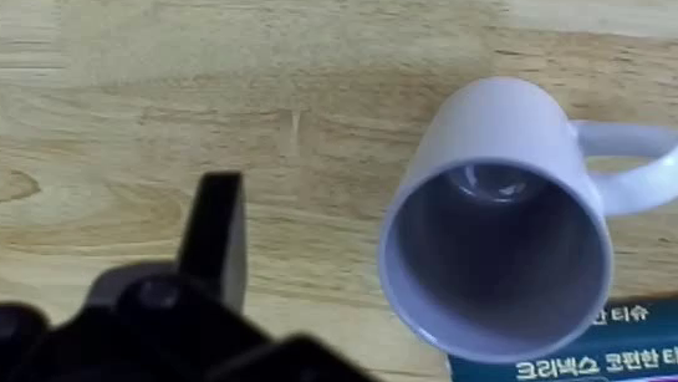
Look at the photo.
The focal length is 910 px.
How far does the camera sit from the spot at (474, 300)?
(a) 117.4 cm
(b) 66.7 cm
(c) 37.8 cm
c
how far away is the spot at (24, 217) from the camera in this shot
(a) 103.9 cm
(b) 52.7 cm
b
The spot at (652, 143): more than 80 cm from the lens or not?
(a) No
(b) Yes
a
At what distance from the camera does the spot at (3, 100) appear?
(a) 104.9 cm
(b) 49.9 cm
(c) 220.4 cm
b
How far away from the viewer does the spot at (674, 256) sit?
(a) 86.5 cm
(b) 13.0 cm
(c) 24.5 cm
(d) 46.0 cm
d
